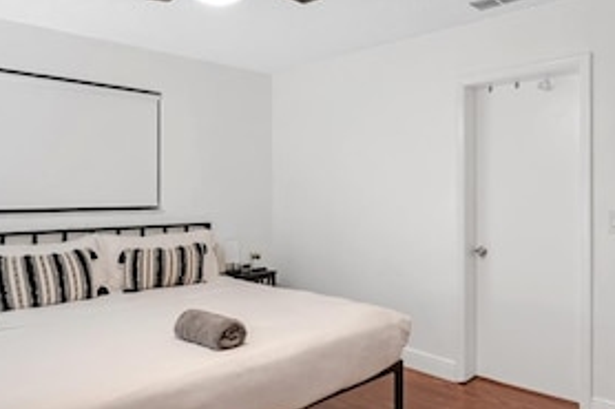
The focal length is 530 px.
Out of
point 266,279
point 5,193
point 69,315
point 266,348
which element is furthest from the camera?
point 266,279

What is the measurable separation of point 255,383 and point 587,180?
2.31 meters

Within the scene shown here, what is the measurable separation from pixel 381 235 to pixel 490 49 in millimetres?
1653

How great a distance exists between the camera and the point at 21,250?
11.2ft

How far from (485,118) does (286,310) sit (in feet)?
6.66

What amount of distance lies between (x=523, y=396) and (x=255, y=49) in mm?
3339

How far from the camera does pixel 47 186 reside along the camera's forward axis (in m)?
3.89

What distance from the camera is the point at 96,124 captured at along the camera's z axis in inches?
162

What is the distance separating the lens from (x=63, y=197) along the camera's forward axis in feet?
13.0

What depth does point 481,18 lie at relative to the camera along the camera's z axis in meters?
3.61

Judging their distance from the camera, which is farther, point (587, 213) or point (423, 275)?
point (423, 275)

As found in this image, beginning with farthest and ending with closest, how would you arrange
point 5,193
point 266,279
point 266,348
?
point 266,279 → point 5,193 → point 266,348

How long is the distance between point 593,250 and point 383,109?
6.27 feet

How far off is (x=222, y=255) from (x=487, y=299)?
218cm

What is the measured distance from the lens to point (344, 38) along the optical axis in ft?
13.5

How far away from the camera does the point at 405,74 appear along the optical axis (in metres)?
4.12

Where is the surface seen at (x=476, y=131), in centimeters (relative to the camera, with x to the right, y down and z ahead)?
(126, -54, 384)

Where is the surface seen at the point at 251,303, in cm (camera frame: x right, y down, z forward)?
(-34, 62, 332)

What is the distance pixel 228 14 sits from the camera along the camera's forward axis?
3575 millimetres

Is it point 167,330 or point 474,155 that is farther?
point 474,155

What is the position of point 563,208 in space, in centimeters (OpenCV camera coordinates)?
(169, 3, 342)

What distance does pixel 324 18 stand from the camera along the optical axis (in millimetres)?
3634
